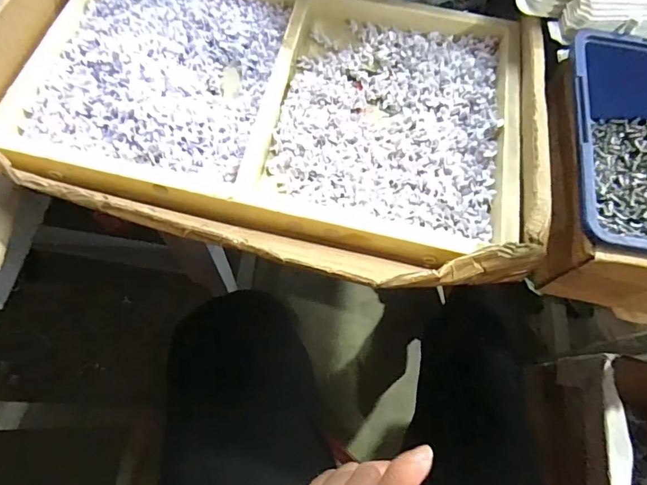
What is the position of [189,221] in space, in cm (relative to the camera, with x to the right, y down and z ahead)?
(-7.6, -1.2, 23.6)

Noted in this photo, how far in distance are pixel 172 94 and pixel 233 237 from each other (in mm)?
114

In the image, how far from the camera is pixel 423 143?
276mm

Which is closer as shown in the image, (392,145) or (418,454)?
(418,454)

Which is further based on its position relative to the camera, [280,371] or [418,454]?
[280,371]

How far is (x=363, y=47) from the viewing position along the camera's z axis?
0.32 metres

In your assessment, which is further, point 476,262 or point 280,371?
point 280,371

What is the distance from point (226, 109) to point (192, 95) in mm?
25

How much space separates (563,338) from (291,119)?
83.4 cm

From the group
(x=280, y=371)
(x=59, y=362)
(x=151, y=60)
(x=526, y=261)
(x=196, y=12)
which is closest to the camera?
(x=526, y=261)

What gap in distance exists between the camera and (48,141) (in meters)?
0.25

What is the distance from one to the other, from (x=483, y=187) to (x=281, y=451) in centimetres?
31.7

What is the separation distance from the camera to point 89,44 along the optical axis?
28.0cm

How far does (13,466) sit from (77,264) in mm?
396

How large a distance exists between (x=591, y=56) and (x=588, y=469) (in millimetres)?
576

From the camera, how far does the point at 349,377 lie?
0.96 metres

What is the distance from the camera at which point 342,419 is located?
91.1cm

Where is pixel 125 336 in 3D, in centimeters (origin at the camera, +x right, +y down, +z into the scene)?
(-45.9, 21.8, 97.0)

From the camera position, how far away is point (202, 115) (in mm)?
268

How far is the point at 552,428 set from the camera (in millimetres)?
731

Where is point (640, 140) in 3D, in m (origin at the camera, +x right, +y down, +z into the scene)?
(0.212, -0.069, 0.296)

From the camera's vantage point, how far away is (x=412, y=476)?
235 mm

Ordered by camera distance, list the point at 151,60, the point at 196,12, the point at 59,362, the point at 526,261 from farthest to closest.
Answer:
the point at 59,362, the point at 196,12, the point at 151,60, the point at 526,261
